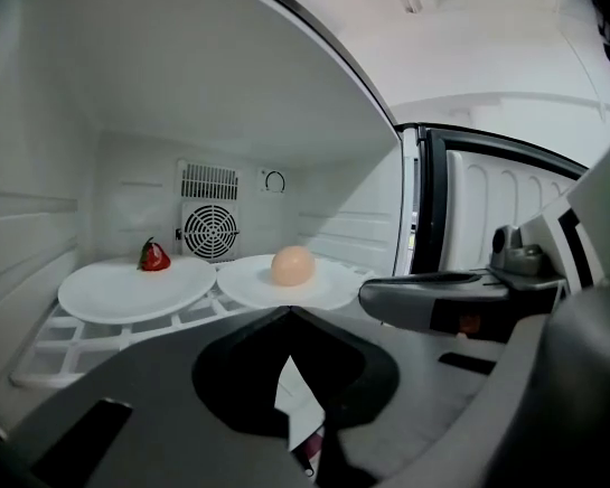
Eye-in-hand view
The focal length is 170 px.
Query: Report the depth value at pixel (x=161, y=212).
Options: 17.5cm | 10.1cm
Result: 17.5cm
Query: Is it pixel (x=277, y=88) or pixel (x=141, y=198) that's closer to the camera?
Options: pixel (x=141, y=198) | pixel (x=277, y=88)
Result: pixel (x=277, y=88)
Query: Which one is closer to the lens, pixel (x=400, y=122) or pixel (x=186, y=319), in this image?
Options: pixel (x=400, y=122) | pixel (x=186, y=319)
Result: pixel (x=186, y=319)
